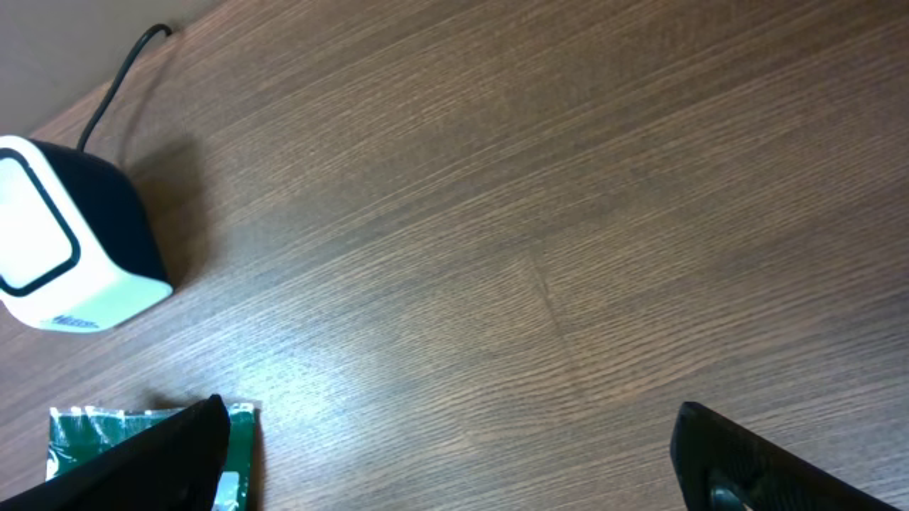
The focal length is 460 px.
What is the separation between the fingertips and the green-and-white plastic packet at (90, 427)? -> 39.8 centimetres.
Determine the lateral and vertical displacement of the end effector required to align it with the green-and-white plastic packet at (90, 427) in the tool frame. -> Left 28.3 centimetres, then down 20.1 centimetres.
